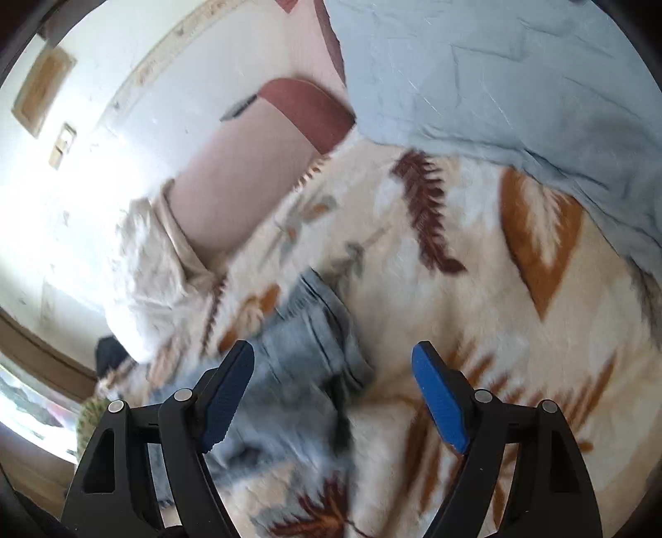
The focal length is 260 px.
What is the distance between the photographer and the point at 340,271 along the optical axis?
0.948 feet

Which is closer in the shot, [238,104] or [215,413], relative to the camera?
[215,413]

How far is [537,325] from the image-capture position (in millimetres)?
133

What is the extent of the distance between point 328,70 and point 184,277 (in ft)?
1.772

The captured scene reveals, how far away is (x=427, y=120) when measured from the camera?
27.0 centimetres

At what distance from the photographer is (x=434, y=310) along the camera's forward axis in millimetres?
194

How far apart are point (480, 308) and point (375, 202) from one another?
0.195 meters

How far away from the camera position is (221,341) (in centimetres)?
37.7

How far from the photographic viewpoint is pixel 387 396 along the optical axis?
177mm

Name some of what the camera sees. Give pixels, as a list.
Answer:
- folded jeans (298, 373)

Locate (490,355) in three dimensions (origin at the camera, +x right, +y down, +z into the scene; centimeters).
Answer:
(11.4, 5.6, 14.7)

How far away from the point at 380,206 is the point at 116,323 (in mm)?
715

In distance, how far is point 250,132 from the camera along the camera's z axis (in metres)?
0.468

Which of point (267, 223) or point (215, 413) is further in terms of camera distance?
point (267, 223)

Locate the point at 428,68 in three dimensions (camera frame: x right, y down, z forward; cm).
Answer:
(11.6, -24.3, 20.8)

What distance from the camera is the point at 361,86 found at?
325mm

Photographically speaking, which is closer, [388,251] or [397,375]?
[397,375]

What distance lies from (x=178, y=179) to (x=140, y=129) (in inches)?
11.72
